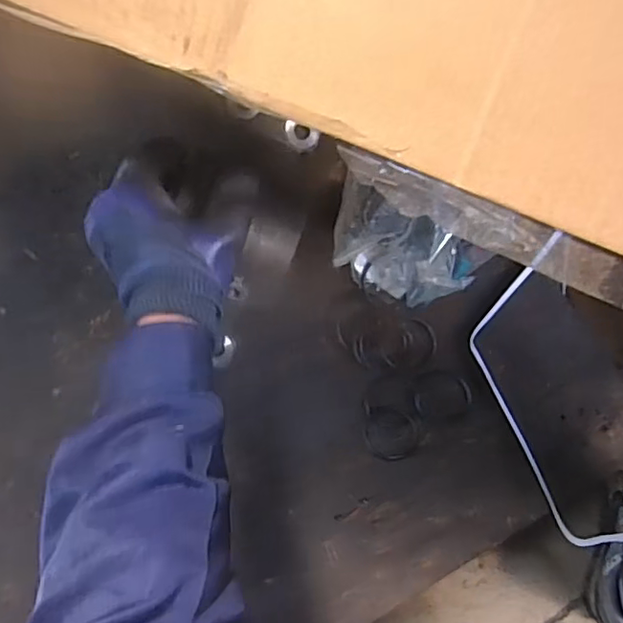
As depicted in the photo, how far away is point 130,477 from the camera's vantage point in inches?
12.61

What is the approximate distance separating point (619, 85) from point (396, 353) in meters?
0.332

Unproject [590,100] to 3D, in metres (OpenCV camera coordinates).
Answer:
(0.120, -0.088, 0.234)

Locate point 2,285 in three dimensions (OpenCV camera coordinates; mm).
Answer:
(-312, -21, 651)

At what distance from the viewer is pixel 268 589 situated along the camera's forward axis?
569 mm

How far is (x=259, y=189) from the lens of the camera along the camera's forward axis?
43.3 centimetres

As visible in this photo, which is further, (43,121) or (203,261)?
(43,121)

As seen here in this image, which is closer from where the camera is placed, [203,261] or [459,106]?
[459,106]

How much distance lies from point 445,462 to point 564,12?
1.297ft

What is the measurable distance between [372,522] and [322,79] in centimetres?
42.5

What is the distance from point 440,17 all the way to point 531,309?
12.28 inches

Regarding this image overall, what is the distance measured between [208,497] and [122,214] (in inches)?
7.82

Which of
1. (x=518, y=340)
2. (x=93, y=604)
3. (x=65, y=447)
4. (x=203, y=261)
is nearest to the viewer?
(x=93, y=604)

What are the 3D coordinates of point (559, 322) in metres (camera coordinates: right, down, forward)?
(0.226, 0.011, 0.485)

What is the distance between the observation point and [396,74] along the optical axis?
0.829 feet

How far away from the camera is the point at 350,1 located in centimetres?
25.4

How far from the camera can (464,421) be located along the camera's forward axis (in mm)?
515

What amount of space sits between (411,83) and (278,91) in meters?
0.060

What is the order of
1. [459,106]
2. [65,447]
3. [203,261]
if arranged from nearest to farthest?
1. [459,106]
2. [65,447]
3. [203,261]

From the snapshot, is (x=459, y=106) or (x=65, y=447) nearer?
(x=459, y=106)

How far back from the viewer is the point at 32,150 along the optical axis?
0.641 metres

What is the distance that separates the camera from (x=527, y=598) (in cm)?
62.2

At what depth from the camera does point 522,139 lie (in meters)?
0.244
